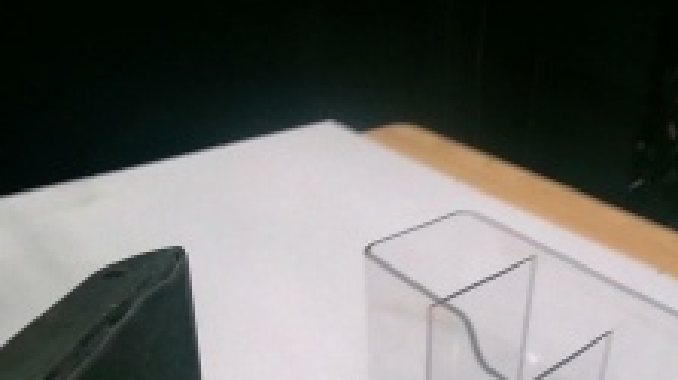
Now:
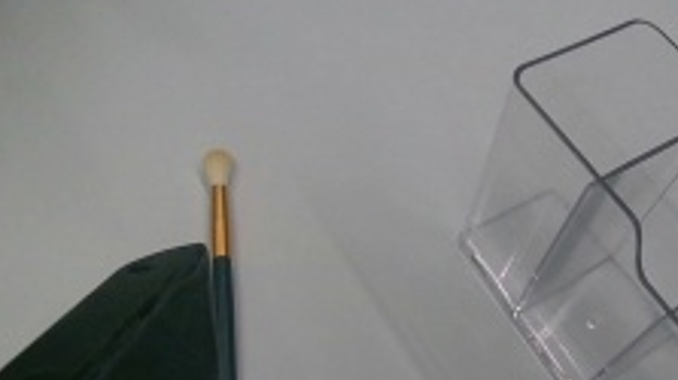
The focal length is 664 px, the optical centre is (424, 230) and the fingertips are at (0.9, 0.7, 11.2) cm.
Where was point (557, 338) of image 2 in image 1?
out of view
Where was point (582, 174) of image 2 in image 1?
[425, 303]
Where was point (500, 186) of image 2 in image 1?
out of view
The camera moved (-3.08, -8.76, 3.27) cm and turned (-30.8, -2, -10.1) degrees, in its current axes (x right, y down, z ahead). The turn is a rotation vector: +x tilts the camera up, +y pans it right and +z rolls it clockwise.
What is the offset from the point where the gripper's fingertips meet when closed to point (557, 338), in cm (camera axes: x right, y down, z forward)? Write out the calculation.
In image 1: out of view, so can't triangulate
Depth ~ 25.0 cm
Right of the camera = (x - centre x) * depth / focal length = (557 - 424) * 25.0 / 664 = 5.0 cm
Down from the camera = (y - centre y) * depth / focal length = (338 - 230) * 25.0 / 664 = 4.1 cm
Offset = (right, down, depth) - fingertips = (5.0, 4.1, 25.0) - (0.9, 0.7, 11.2) = (4.1, 3.4, 13.8) cm
Between the fingers? no
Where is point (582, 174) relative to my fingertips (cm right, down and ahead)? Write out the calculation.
In image 1: (425, 303)
Lens distortion: small
Corrected for the turn = (425, 303) rotated by (30.8, 2, 10.1) degrees = (470, -70)
Disparity in y = -70 - 174 = -244 px
Pixels from centre = -70 - 230 = -300 px
Depth = (focal length * move down - pixels from centre * move ahead) / disparity = (664 * (-8.76) - (-300) * 3.27) / (-244) = (-5816.64 - (-981)) / (-244) = -4835.64 / (-244) = 19.8 cm
Right of the camera = (x - centre x) * depth / focal length = (582 - 424) * 19.8 / 664 = 4.7 cm
Down from the camera = (y - centre y) * depth / focal length = (174 - 230) * 19.8 / 664 = -1.7 cm
Offset = (right, down, depth) - fingertips = (4.7, -1.7, 19.8) - (0.9, 0.7, 11.2) = (3.8, -2.4, 8.6) cm
Between the fingers? no
